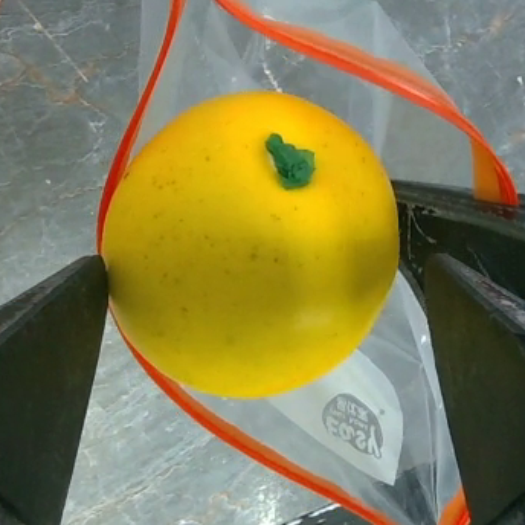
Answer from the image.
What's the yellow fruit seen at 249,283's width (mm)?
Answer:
69
